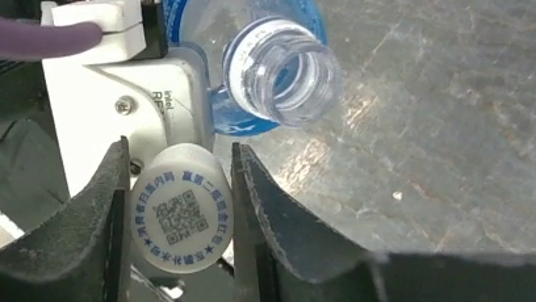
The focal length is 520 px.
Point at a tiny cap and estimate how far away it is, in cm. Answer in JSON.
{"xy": [180, 201], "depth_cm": 12.7}
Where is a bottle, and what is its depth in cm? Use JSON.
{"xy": [237, 7], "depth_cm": 17.2}
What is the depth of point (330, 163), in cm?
43.2
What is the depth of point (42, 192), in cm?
49.6
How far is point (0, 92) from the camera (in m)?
0.195
